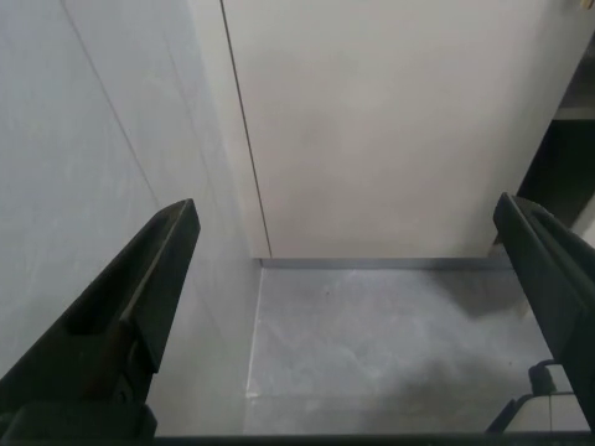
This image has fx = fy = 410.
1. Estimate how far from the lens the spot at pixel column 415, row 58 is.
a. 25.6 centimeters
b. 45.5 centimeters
b
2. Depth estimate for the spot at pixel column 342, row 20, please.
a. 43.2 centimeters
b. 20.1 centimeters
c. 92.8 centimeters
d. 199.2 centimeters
a
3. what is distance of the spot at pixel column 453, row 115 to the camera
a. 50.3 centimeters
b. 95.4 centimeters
a
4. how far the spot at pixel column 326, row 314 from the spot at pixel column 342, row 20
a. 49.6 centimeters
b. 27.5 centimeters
a
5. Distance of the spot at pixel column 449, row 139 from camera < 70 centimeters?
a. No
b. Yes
b
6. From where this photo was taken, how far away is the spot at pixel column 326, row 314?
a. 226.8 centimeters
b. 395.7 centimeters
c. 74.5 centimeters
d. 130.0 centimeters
c
